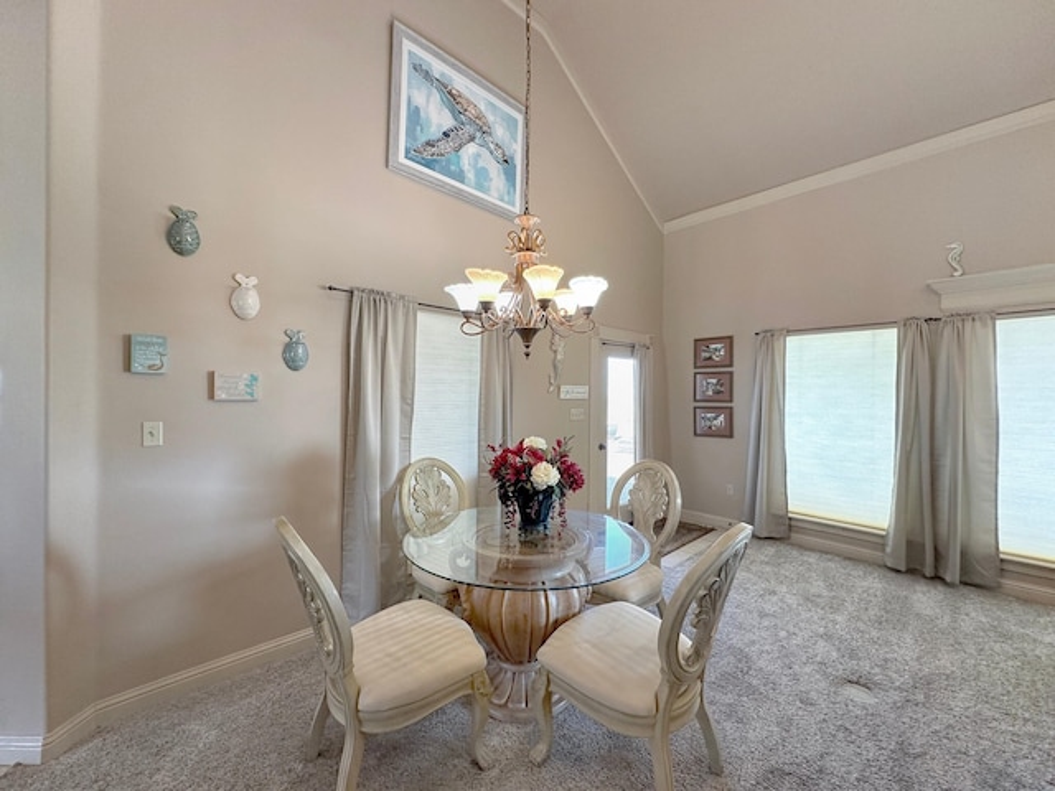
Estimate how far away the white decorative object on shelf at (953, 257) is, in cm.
339.5
